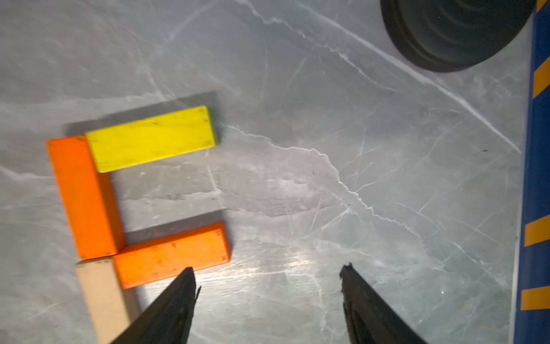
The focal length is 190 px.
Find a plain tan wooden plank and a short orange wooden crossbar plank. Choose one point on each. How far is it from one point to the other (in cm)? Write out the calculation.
Plain tan wooden plank: at (111, 302), depth ≈ 16.1 cm
Short orange wooden crossbar plank: at (151, 261), depth ≈ 15.8 cm
Gap across the image ≈ 4.9 cm
Depth gap = 16.1 - 15.8 = 0.3 cm
Distance = √(gap across the image² + depth gap²) = √(4.9² + 0.3²) = 4.9 cm
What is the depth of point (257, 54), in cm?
15.5
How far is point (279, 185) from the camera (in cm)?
16.9
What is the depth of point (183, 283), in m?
0.084
